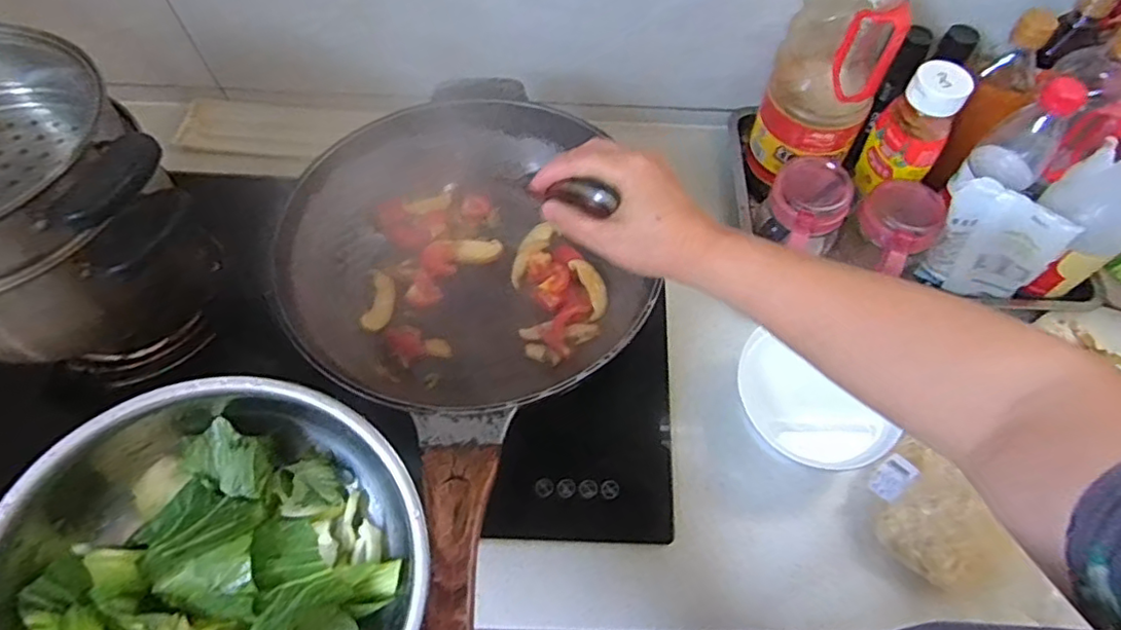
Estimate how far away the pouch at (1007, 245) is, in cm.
60.1
